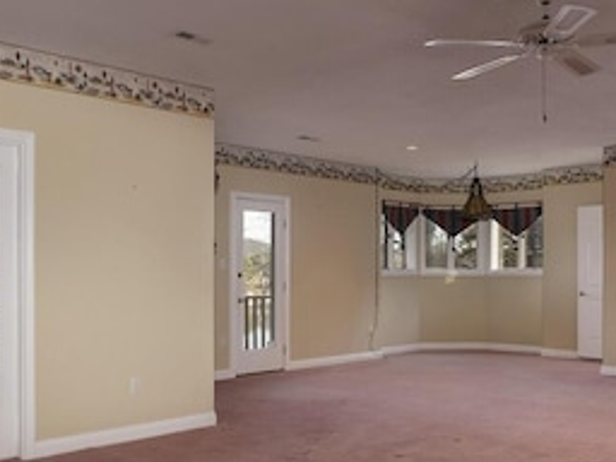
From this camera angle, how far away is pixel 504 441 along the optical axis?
528 cm

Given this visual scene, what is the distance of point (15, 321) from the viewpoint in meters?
4.93

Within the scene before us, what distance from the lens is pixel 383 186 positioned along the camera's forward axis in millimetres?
10641

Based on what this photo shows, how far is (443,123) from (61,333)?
390 cm

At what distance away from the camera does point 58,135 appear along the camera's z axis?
16.8 feet

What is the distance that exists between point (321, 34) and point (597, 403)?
432 centimetres

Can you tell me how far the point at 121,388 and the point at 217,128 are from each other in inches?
123

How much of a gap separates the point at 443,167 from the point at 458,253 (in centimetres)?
179

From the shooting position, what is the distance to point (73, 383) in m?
5.14

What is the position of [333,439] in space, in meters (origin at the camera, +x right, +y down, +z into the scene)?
(0.19, 1.49, 5.41)

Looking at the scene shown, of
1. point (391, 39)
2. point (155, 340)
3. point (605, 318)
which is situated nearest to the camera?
point (391, 39)

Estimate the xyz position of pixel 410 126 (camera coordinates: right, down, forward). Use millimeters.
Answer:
(976, -986, 7238)

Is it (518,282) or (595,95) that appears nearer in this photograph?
(595,95)

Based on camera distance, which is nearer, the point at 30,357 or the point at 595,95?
the point at 30,357

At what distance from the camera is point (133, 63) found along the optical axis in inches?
209

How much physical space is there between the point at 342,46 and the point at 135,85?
166 centimetres

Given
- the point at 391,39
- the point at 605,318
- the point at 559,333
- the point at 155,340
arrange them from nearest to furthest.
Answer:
1. the point at 391,39
2. the point at 155,340
3. the point at 605,318
4. the point at 559,333

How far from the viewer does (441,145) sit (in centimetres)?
832

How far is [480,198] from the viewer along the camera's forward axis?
864 centimetres

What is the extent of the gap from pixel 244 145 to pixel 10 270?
161 inches

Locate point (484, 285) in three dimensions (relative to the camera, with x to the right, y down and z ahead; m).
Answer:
(2.62, 0.80, 11.16)

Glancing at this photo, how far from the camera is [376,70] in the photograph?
17.3ft

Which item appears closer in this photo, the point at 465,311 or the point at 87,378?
the point at 87,378
